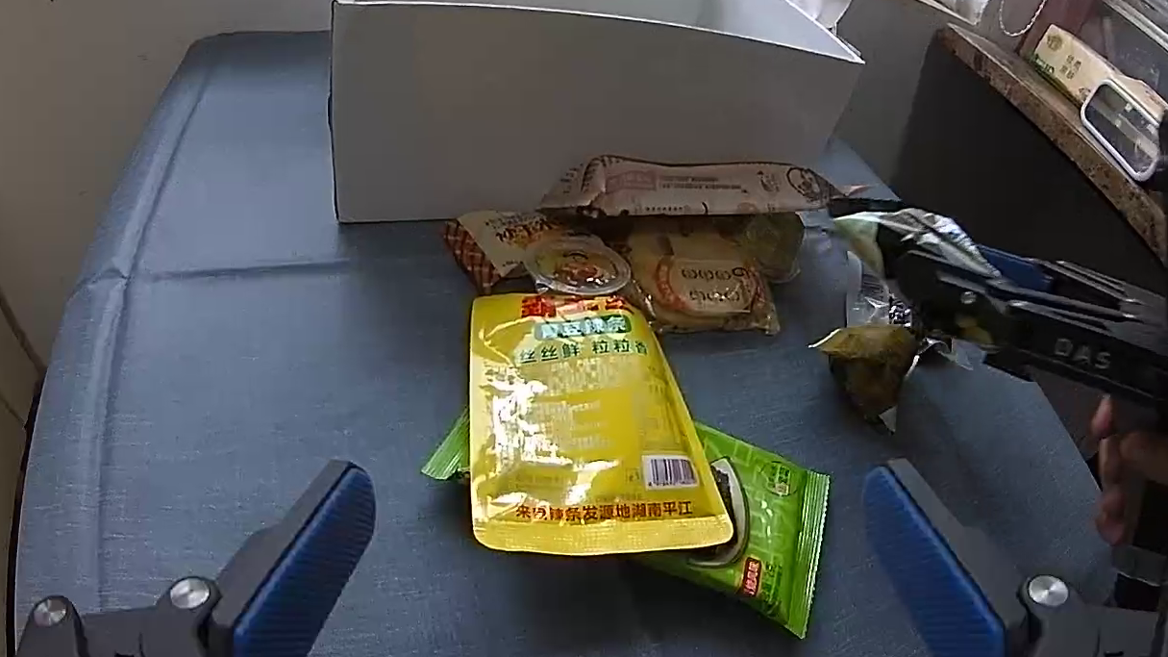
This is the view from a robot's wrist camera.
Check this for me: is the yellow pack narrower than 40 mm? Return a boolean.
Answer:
false
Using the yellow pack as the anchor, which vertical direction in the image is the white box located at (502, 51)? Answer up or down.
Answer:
up
